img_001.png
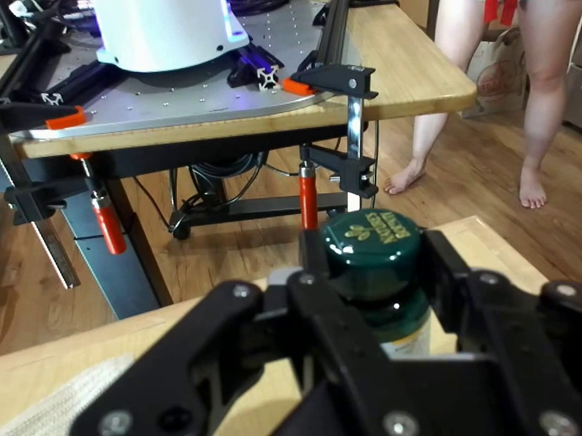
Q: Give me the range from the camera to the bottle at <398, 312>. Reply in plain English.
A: I'd say 158 mm.
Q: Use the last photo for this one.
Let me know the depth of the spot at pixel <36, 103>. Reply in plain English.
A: Somewhere near 466 mm.
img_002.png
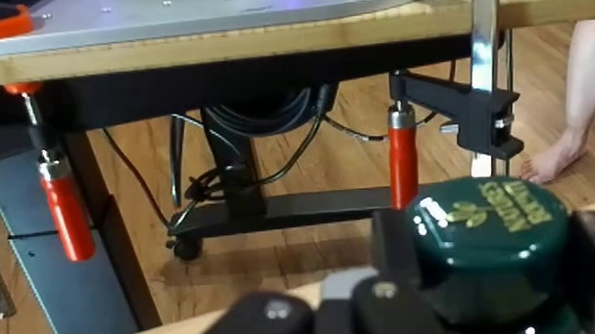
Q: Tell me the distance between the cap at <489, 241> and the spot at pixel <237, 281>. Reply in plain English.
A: Around 1521 mm, point to point.
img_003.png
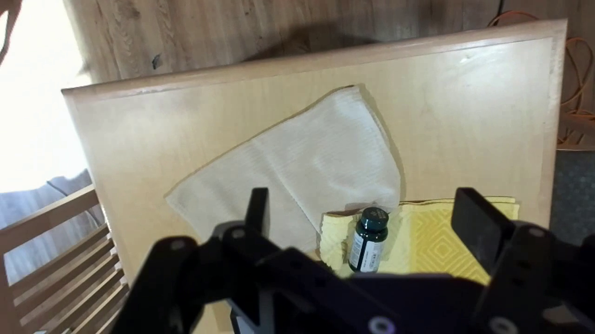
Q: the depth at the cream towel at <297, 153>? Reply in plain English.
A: That's 535 mm.
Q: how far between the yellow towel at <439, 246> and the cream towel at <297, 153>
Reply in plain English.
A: Looks like 294 mm.
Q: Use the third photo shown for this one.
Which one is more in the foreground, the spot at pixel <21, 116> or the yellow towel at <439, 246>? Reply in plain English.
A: The yellow towel at <439, 246> is closest.
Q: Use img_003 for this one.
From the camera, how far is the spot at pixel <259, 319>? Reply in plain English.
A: 102 mm or so.
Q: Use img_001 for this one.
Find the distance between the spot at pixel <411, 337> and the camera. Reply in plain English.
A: Around 163 mm.
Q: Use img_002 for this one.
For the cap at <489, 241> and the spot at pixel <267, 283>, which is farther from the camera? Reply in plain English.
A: My answer is the spot at pixel <267, 283>.
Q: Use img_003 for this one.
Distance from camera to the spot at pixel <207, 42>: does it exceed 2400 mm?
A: no
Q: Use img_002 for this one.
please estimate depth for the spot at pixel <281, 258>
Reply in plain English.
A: Close to 1683 mm.
